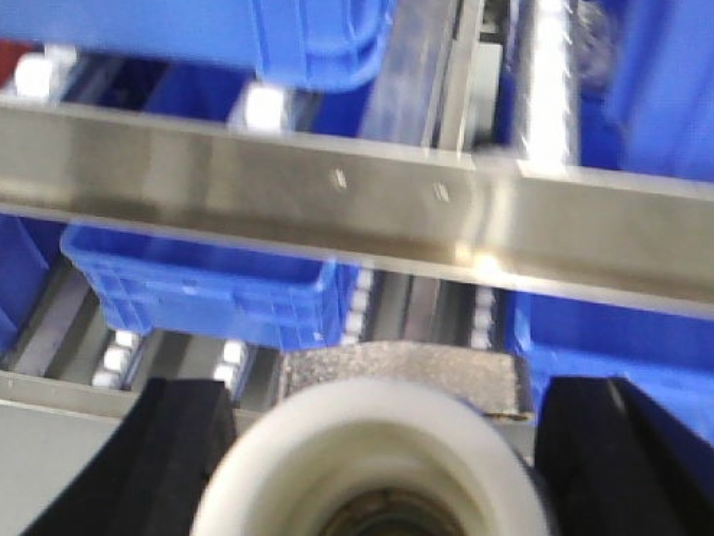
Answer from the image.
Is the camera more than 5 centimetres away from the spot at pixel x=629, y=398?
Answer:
yes
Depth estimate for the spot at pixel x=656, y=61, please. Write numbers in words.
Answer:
thirty-seven centimetres
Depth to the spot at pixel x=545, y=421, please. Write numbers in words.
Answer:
eleven centimetres
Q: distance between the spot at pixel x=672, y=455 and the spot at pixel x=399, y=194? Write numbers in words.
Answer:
thirty-three centimetres
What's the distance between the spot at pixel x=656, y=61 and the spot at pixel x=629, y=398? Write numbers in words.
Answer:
thirty-two centimetres
